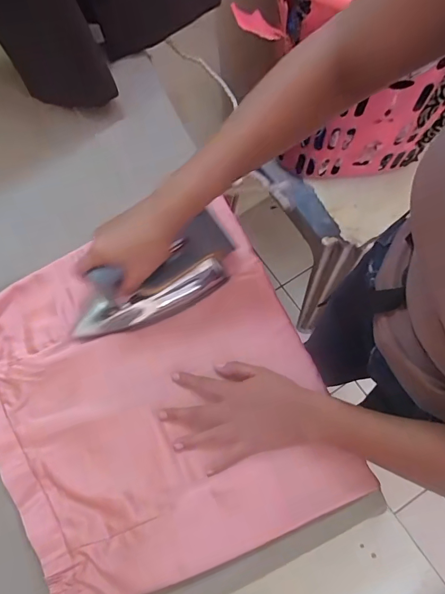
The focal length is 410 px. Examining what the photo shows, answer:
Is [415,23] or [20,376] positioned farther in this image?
[20,376]

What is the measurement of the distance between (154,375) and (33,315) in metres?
0.178

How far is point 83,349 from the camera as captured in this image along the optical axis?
503mm

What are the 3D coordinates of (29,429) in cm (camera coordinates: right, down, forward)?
(-22.9, 15.8, 46.3)

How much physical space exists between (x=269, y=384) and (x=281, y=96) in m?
0.283

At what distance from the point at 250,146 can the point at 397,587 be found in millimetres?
594

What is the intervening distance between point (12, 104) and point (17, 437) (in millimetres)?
498

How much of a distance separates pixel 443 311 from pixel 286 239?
45.69 inches

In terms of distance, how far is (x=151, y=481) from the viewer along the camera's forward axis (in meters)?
0.440

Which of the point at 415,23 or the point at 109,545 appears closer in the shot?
the point at 415,23

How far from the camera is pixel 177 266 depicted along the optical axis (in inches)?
20.74

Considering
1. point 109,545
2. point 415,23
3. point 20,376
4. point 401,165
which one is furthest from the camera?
point 401,165

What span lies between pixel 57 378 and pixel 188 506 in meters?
0.219

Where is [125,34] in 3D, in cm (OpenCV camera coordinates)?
(-15.7, -41.1, 72.9)

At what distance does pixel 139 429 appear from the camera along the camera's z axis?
0.469m

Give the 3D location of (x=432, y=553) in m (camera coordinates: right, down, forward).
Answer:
(0.745, 0.911, 1.323)

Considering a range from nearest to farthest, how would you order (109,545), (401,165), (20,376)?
1. (109,545)
2. (20,376)
3. (401,165)

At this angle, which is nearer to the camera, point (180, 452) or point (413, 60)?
point (413, 60)

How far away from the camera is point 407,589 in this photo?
1.674 feet

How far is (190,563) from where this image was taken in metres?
0.396

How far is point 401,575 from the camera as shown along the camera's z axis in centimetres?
51.7

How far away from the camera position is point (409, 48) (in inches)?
13.39

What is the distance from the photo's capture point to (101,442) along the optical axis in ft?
1.504
